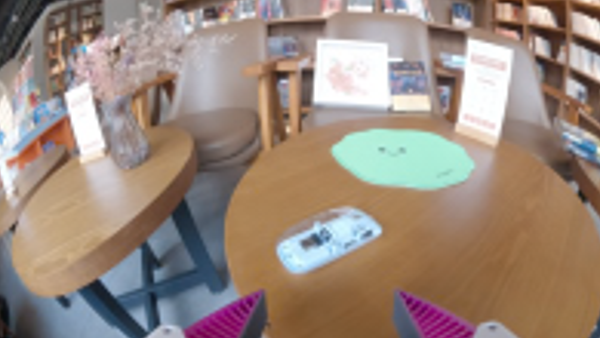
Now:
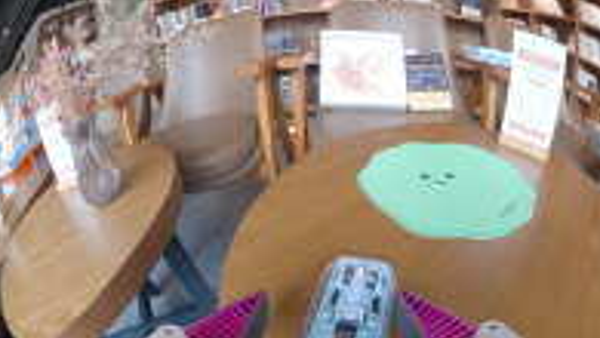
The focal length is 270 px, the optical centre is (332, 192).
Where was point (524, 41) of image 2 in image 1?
[475, 47]
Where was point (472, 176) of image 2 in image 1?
[421, 151]
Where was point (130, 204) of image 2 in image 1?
[156, 165]
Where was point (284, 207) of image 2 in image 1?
[276, 165]
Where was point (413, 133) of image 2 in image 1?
[382, 123]
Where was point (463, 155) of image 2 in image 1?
[418, 138]
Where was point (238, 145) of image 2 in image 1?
[241, 134]
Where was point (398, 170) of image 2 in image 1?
[363, 145]
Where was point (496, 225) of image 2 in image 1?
[432, 182]
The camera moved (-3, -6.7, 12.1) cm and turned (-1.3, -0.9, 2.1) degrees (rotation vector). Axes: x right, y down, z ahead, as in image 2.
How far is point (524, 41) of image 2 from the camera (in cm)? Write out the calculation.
Match in image 1: (475, 47)
Lens distortion: too large to triangulate
Depth by eye ≈ 30.4 cm
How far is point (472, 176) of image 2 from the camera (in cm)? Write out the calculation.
Match in image 1: (421, 151)
Lens distortion: too large to triangulate
Depth by eye ≈ 33.8 cm
